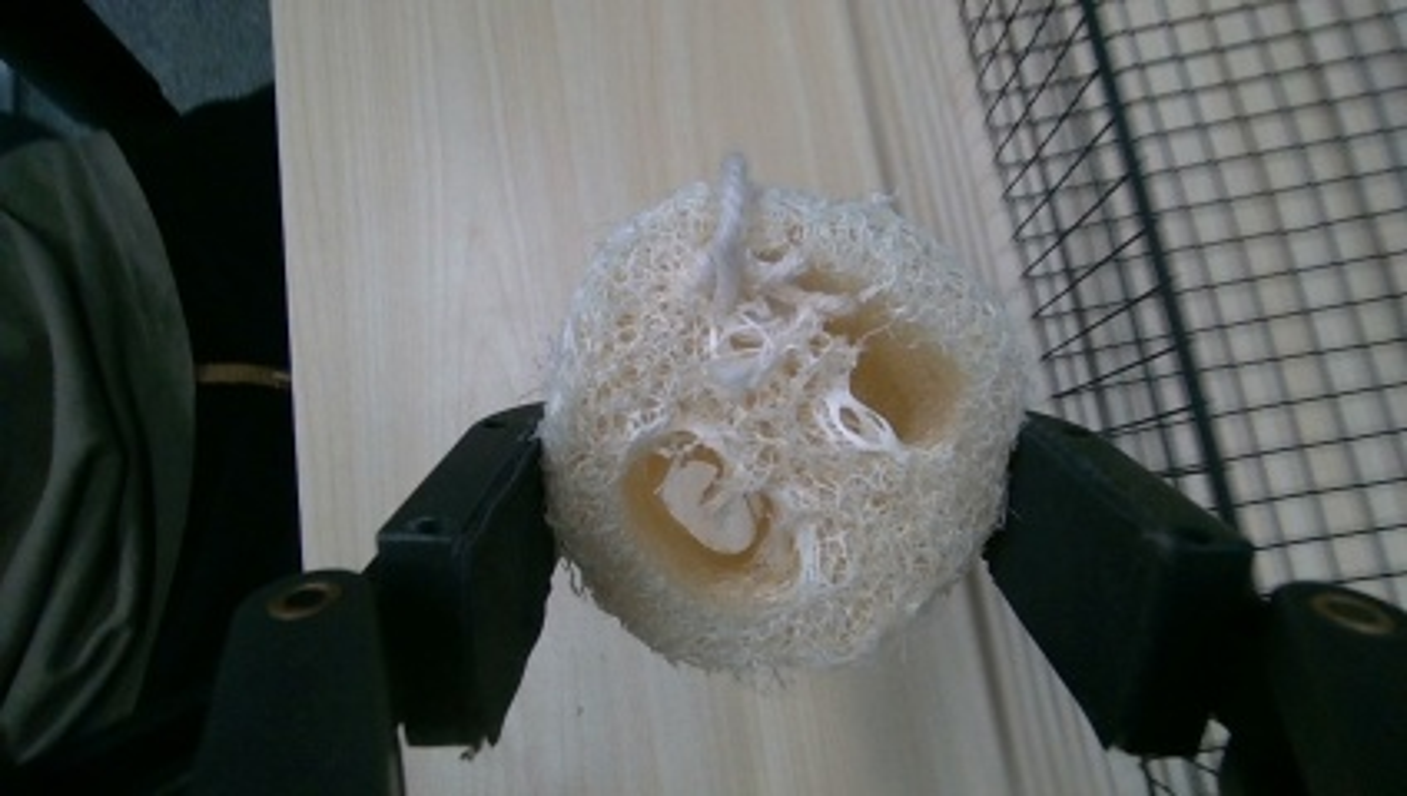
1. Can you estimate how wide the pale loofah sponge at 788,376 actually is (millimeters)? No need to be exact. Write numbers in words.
fifty millimetres
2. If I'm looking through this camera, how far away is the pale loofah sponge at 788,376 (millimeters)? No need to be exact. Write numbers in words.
seventy-one millimetres
